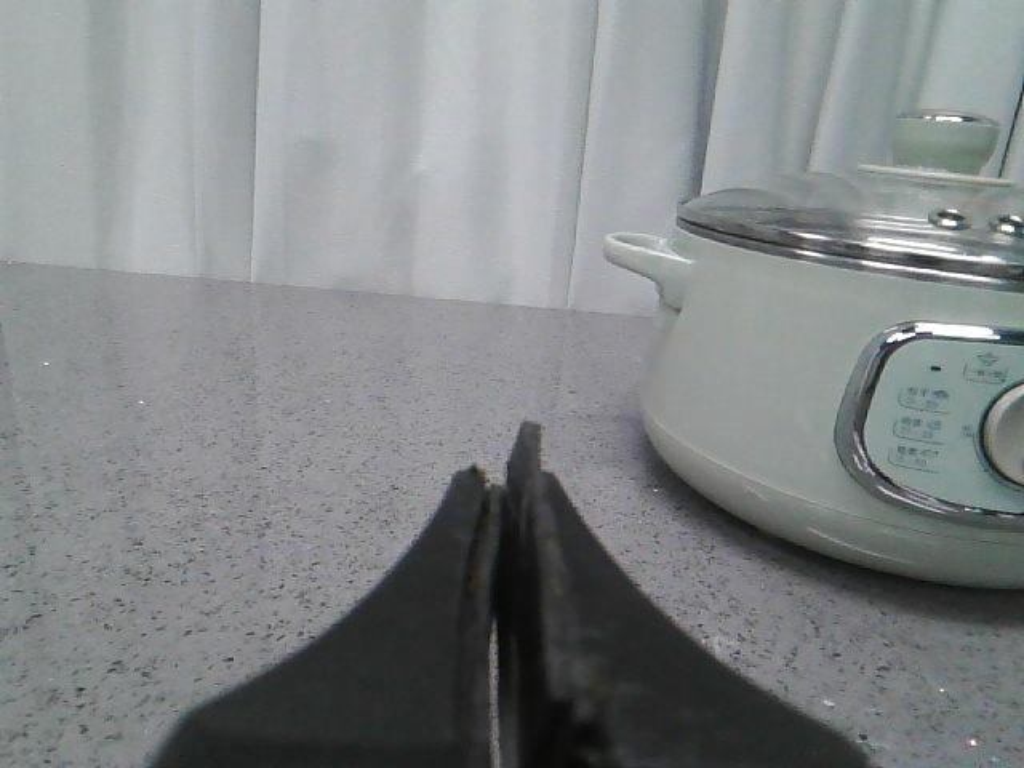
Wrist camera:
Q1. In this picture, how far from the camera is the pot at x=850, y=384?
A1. 30.3 cm

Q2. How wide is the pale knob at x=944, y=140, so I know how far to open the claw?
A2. 2.6 cm

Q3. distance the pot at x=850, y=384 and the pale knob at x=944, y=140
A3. 14.4 cm

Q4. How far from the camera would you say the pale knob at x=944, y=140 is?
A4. 36.5 cm

